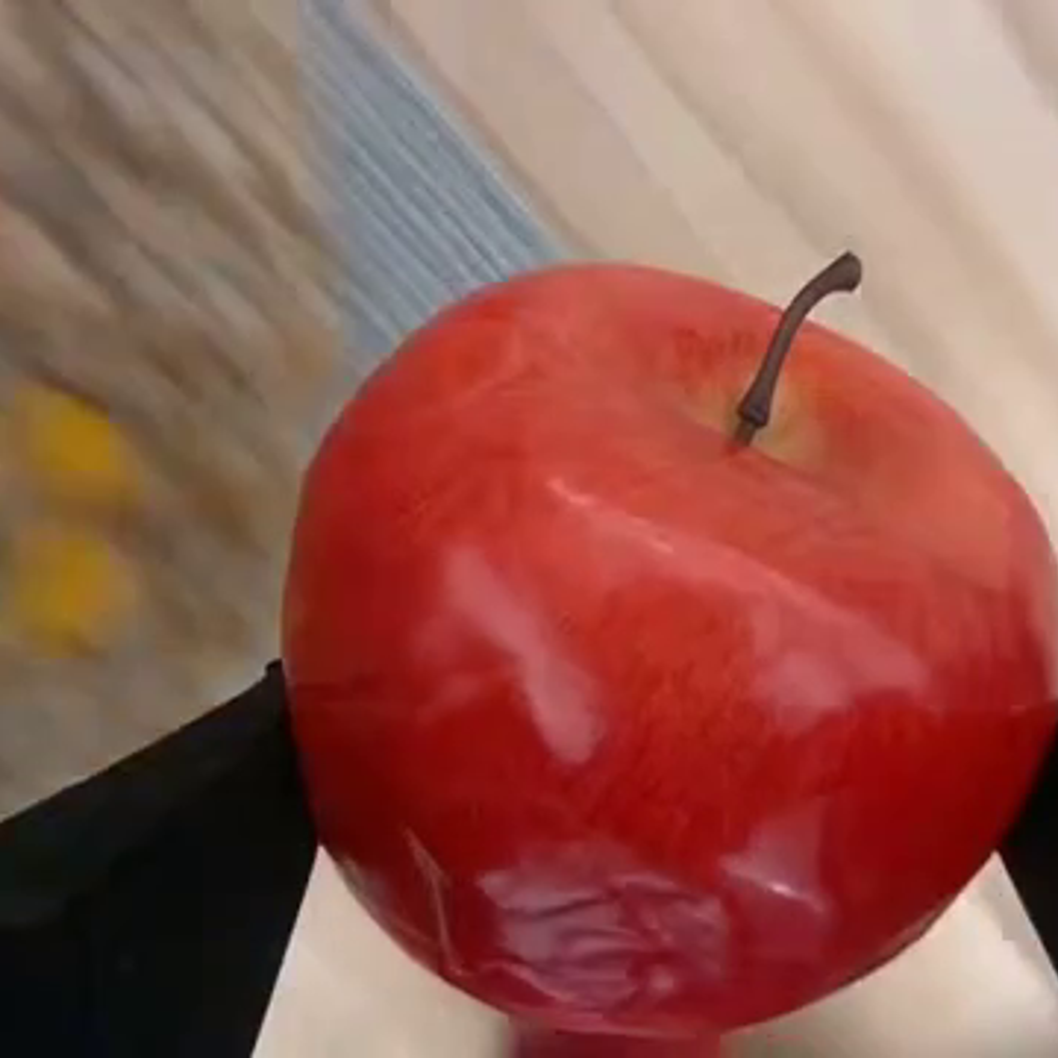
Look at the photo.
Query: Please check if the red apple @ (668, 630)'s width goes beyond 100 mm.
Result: no
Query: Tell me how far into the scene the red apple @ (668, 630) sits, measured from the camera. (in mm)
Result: 73
